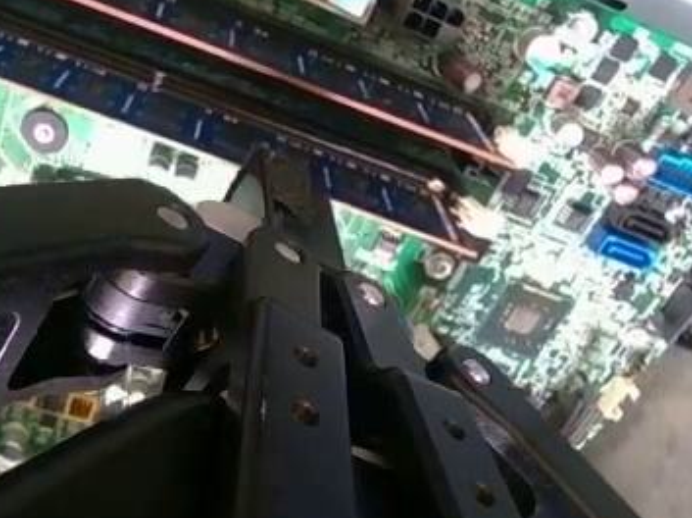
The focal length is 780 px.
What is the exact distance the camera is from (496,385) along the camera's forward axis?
12.0cm

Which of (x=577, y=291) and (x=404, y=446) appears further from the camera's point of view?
(x=577, y=291)

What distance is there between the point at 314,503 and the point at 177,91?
0.413ft

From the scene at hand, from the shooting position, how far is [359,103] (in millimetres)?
164

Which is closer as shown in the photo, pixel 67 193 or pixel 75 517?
pixel 75 517

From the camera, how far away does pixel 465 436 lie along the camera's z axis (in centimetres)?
9.5

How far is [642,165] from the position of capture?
8.04 inches

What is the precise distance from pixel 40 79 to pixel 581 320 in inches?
6.66

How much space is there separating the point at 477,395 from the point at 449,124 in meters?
0.08

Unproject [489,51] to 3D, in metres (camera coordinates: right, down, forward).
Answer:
(0.035, -0.051, 0.194)

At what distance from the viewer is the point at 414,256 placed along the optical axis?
0.22 metres

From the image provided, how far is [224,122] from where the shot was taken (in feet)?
0.58

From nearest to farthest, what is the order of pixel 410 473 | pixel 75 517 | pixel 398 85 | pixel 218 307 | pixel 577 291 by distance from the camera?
pixel 75 517
pixel 410 473
pixel 218 307
pixel 398 85
pixel 577 291

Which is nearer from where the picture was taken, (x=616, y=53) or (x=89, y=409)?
(x=616, y=53)

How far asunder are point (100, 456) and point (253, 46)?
4.40 inches

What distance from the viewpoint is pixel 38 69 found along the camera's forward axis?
0.514 ft

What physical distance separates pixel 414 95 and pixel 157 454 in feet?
0.42

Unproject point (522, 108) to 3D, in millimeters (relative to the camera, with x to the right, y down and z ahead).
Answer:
(45, -38, 203)

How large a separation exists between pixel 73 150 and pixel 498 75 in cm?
11.0

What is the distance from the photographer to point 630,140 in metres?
0.21

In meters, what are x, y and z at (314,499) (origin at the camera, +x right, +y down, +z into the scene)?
(-0.003, 0.022, 0.072)

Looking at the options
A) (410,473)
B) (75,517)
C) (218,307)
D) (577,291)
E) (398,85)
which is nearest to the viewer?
(75,517)

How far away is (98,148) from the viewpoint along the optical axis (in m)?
0.20
